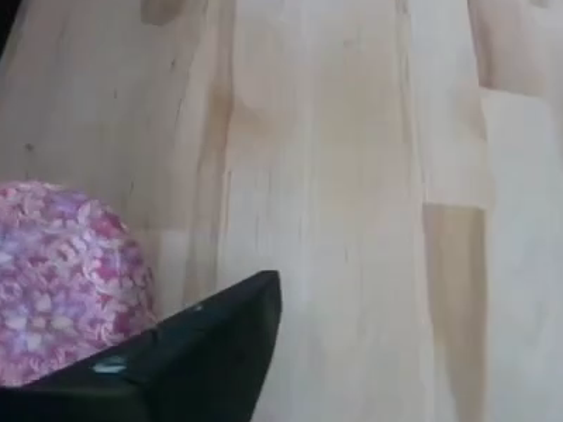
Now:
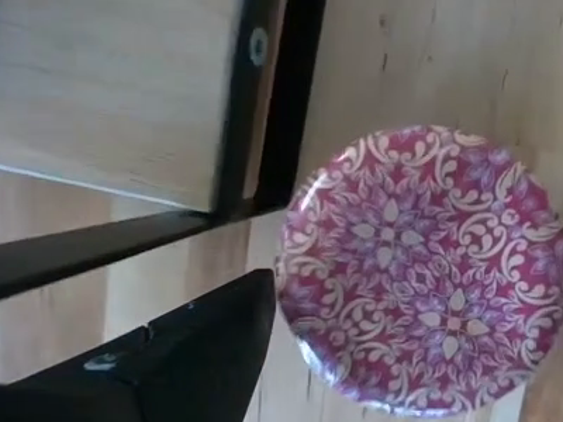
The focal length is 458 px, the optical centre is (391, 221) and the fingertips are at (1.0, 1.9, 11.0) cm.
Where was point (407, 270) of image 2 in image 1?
out of view
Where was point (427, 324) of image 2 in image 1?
[12, 327]
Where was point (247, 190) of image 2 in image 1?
out of view
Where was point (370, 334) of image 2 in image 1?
out of view
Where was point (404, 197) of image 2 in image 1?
out of view
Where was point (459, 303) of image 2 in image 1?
[45, 305]
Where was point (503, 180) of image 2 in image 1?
[82, 210]
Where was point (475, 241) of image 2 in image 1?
[60, 255]
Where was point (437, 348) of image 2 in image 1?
[20, 346]
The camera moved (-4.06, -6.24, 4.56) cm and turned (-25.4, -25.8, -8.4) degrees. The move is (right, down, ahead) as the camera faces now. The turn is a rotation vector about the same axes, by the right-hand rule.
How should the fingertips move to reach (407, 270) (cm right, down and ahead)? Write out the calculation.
In image 1: out of view, so can't triangulate
Depth by eye ≈ 9.5 cm
Right of the camera = (x - centre x) × depth / focal length = (407 - 391) × 9.5 / 458 = 0.3 cm
Down from the camera = (y - centre y) × depth / focal length = (270 - 221) × 9.5 / 458 = 1.0 cm
Offset = (right, down, depth) - fingertips = (0.3, 1.0, 9.5) - (1.0, 1.9, 11.0) = (-0.7, -0.9, -1.5) cm
Between the fingers? maybe
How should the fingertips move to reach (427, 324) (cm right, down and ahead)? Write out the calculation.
In image 1: (12, 327)
Lens distortion: small
Corrected for the turn = (12, 327) rotated by (25.4, 25.8, 8.4) degrees = (281, 85)
Shift in y = 85 - 324 = -239 px
Pixels from centre = 85 - 221 = -136 px
Depth = (focal length × move down - pixels from centre × move ahead) / shift = (458 × (-6.24) - (-136) × 4.56) / (-239) = (-2857.92 - (-620.16)) / (-239) = -2237.76 / (-239) = 9.4 cm
Right of the camera = (x - centre x) × depth / focal length = (427 - 391) × 9.4 / 458 = 0.7 cm
Down from the camera = (y - centre y) × depth / focal length = (324 - 221) × 9.4 / 458 = 2.1 cm
Offset = (right, down, depth) - fingertips = (0.7, 2.1, 9.4) - (1.0, 1.9, 11.0) = (-0.3, 0.2, -1.6) cm
Between the fingers? yes
